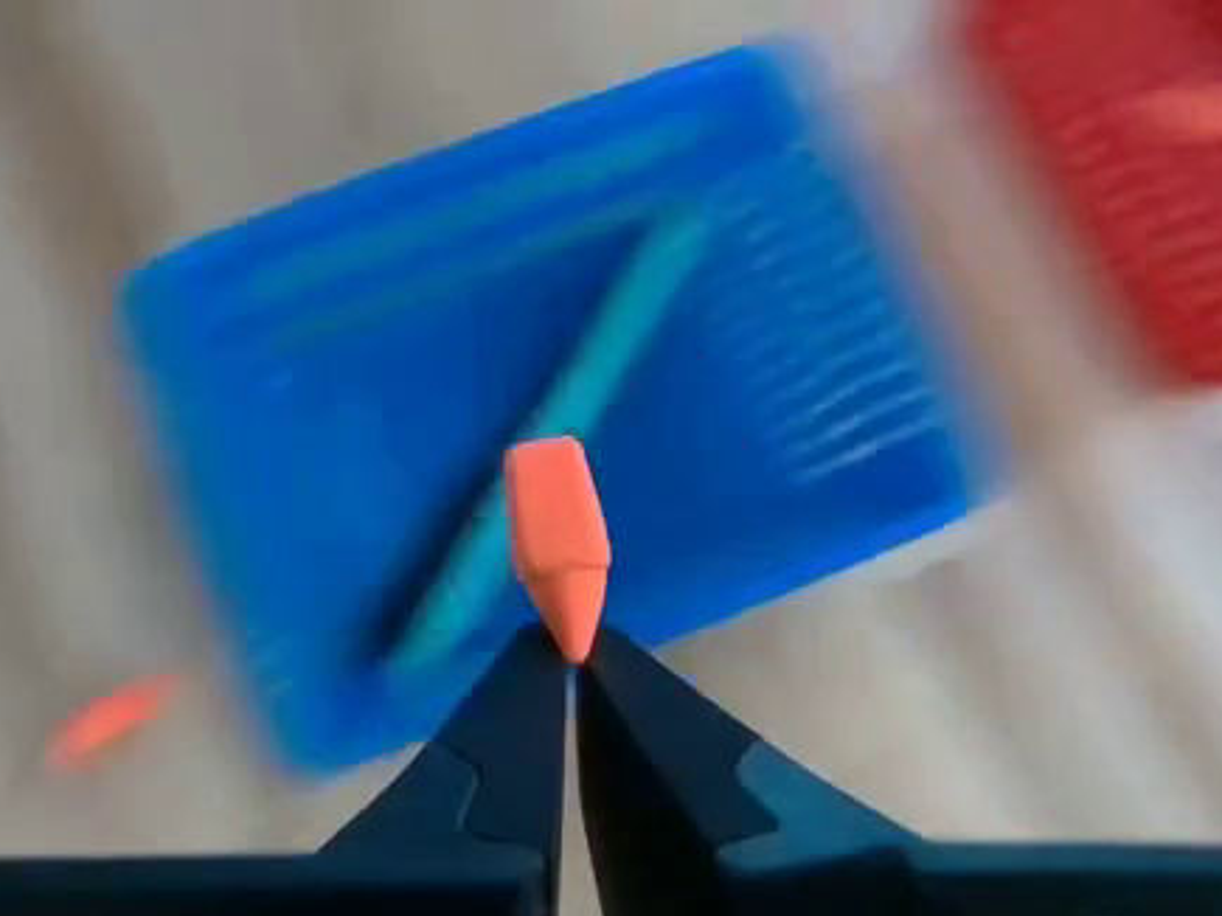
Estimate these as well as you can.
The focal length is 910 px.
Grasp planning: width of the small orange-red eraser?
1.1 centimeters.
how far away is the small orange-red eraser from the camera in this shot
10.2 centimeters.
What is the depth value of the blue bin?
23.8 centimeters.
